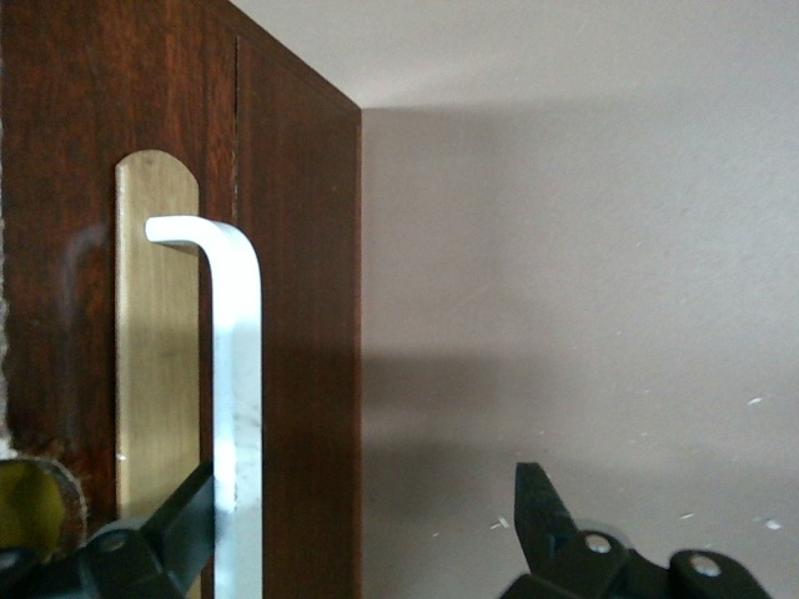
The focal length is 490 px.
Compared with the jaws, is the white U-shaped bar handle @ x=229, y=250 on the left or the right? left
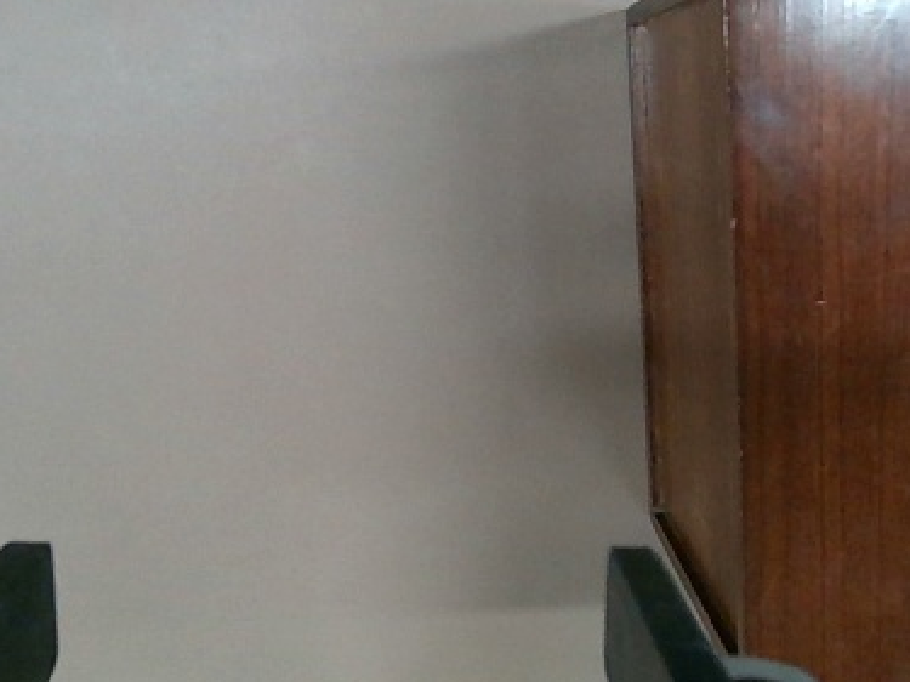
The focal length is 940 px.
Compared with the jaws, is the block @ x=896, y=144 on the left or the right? right
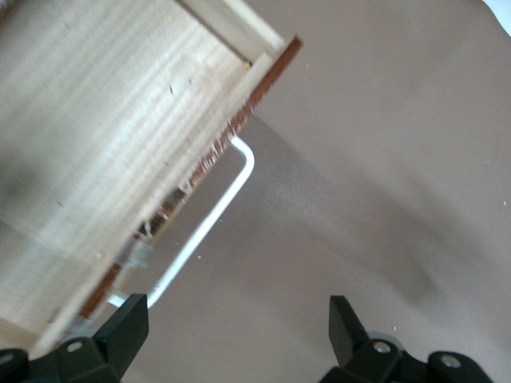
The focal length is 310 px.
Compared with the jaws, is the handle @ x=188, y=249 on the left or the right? left
